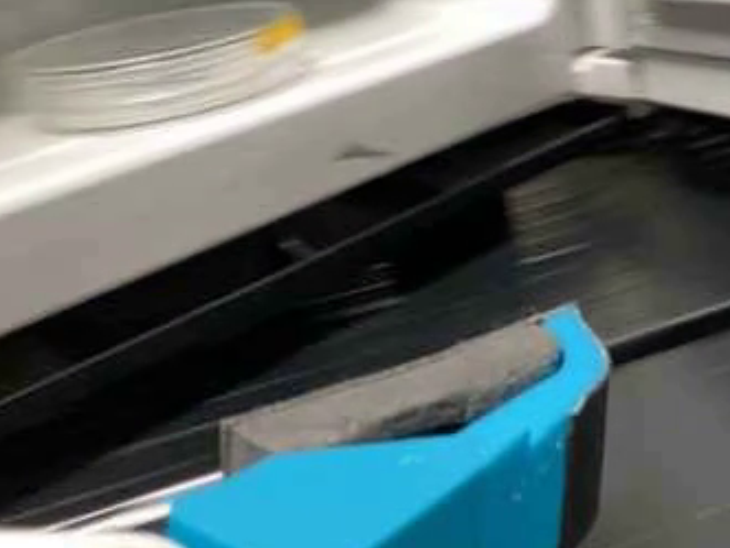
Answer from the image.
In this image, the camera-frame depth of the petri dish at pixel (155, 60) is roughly 291 millimetres.
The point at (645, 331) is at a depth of 276 millimetres.
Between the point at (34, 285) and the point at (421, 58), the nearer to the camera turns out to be the point at (34, 285).
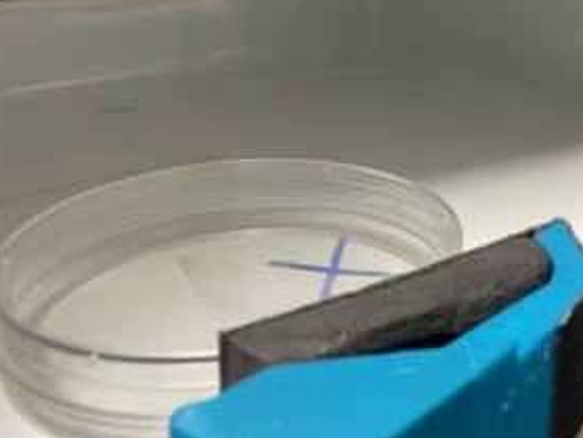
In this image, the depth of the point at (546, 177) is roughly 279 millimetres.
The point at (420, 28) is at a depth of 418 millimetres.
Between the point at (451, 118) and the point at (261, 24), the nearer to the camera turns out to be the point at (451, 118).
